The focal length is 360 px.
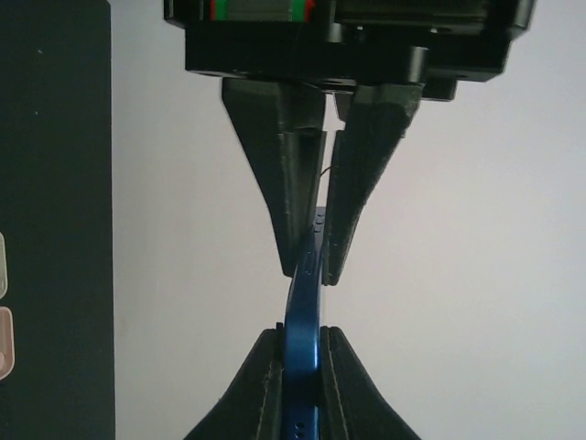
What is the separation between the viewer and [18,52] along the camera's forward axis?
43.1 cm

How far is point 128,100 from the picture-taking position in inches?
25.48

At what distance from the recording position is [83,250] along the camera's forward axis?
54.5 cm

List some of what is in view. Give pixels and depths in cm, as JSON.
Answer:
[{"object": "blue case", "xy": [302, 311], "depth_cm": 8.8}]

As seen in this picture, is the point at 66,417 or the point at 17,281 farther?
the point at 66,417

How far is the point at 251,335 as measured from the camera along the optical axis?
61.5 cm

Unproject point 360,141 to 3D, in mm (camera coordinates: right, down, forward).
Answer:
(20, -22, 102)

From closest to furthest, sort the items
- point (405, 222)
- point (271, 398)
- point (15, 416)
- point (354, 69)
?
point (271, 398) → point (354, 69) → point (15, 416) → point (405, 222)

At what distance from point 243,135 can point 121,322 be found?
61.7 cm

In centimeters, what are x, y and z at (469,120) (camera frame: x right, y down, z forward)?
(31.2, -17.4, 61.7)

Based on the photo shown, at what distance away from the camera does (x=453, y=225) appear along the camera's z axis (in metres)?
0.610

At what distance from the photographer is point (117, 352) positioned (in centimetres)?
62.1

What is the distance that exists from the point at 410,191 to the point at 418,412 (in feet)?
1.226

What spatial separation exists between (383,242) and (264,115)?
0.538 m

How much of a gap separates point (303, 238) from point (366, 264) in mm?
497

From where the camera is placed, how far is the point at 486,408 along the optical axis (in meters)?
0.597

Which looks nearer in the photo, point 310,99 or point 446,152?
point 310,99

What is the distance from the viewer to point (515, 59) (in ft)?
2.020
